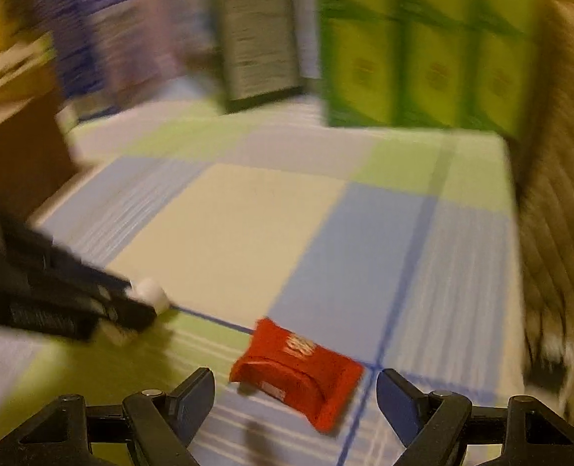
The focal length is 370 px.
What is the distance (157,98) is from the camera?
56.9cm

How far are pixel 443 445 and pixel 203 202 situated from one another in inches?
11.38

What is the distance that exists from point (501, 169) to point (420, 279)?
0.653ft

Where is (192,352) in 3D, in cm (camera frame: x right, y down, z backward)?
(-5.6, 6.9, -20.6)

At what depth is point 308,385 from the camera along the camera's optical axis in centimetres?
16.8

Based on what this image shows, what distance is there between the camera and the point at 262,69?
44.5cm

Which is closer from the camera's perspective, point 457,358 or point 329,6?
point 457,358

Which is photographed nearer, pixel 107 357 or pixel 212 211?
pixel 107 357

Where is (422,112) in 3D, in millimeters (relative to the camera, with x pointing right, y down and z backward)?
(147, -138, -380)

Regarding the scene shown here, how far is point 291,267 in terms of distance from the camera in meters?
0.254

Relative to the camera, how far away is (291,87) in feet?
1.565

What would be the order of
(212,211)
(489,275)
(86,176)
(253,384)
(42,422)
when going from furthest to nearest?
(86,176)
(212,211)
(489,275)
(253,384)
(42,422)

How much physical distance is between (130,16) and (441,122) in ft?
1.713

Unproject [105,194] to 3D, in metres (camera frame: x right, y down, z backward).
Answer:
(-0.187, -0.044, -0.353)

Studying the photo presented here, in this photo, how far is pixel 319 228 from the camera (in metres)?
0.284

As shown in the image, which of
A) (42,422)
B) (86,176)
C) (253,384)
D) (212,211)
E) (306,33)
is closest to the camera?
(42,422)

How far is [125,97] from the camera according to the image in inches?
21.57

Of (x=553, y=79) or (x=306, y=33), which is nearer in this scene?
(x=553, y=79)

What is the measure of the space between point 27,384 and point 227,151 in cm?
29.3

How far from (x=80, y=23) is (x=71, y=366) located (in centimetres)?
50.7

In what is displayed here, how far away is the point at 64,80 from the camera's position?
1.647 feet

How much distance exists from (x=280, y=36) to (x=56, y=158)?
0.997 ft

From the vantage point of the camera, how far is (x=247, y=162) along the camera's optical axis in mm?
369
